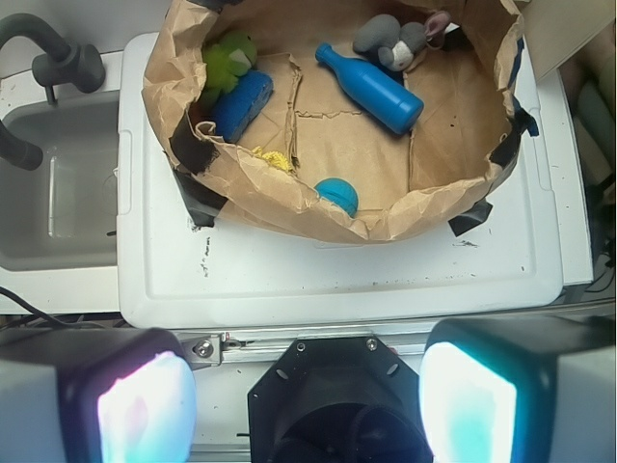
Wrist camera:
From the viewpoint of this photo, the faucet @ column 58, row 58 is 0.275 m away.
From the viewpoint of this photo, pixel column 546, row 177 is 0.282 m away.
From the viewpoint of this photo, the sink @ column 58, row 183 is 0.382 m away.
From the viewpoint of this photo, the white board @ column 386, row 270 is 0.277 m away.
